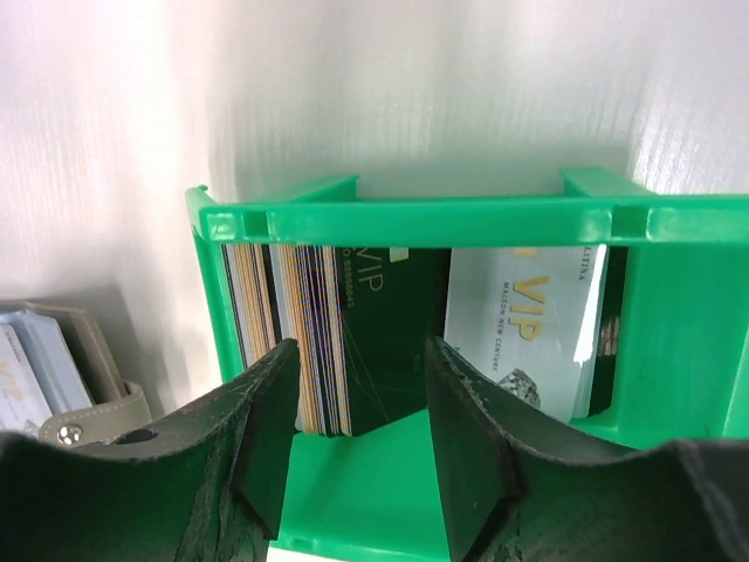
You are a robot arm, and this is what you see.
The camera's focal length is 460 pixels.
Operator: Suppose a camera move to centre the silver VIP card at pixel [527, 316] is too small. Which side of centre will the silver VIP card at pixel [527, 316] still be on, right or left?
Robot: right
Operator: Which side of the silver VIP card at pixel [527, 316] do I nudge, left or right, so it ends up closer to the middle of the image?
Robot: right
